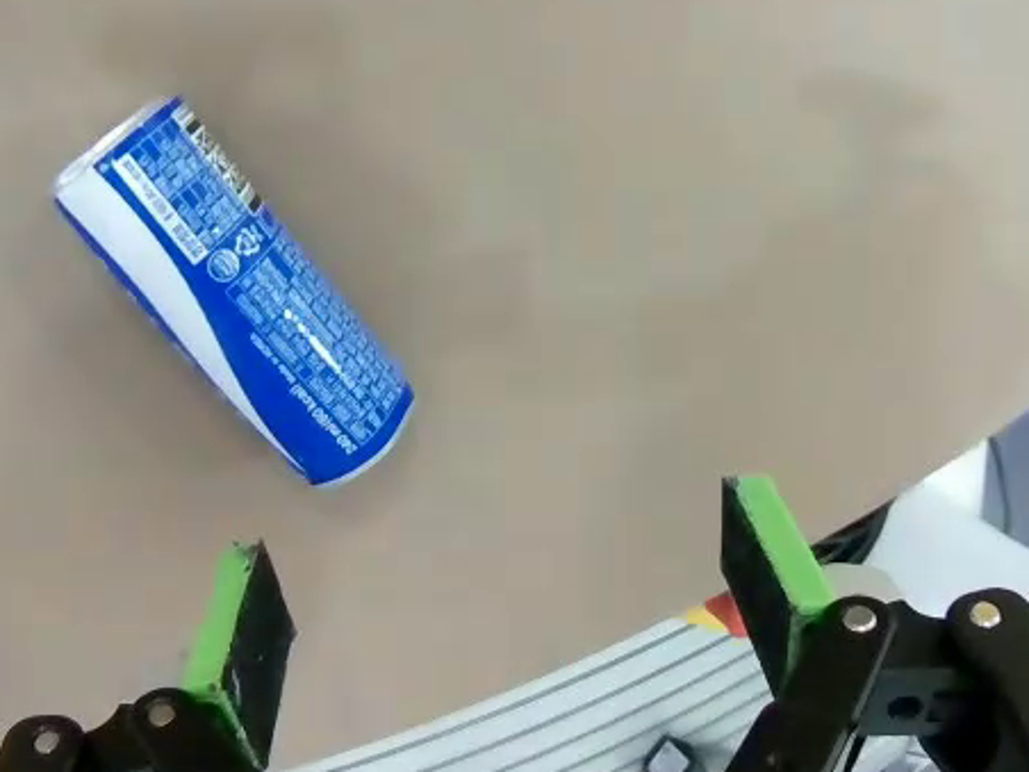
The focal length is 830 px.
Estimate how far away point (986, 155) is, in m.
0.461
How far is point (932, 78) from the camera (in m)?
0.422
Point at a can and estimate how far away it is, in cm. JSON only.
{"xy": [153, 196], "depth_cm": 22.9}
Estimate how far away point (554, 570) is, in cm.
36.8
